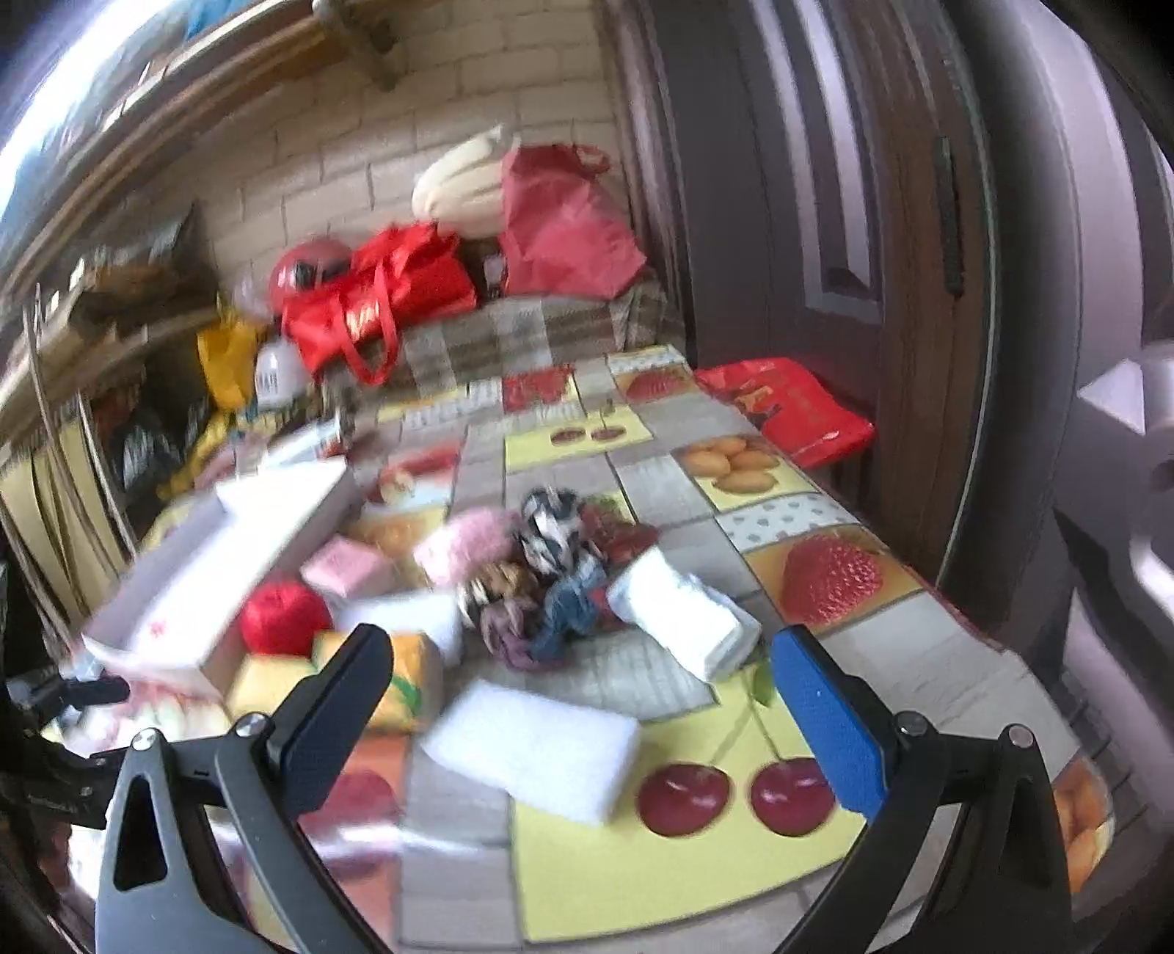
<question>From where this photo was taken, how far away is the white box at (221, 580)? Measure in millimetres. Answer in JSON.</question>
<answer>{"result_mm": 346}</answer>
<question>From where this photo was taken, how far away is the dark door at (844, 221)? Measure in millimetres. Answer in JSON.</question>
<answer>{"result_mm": 509}</answer>
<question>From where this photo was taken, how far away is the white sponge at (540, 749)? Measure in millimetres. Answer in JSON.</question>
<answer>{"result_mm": 174}</answer>
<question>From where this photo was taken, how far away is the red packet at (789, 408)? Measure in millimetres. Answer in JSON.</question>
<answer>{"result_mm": 693}</answer>
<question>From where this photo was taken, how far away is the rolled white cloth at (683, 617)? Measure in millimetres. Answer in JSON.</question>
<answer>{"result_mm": 219}</answer>
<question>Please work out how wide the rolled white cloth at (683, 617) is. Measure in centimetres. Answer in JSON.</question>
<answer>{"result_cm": 3.9}</answer>
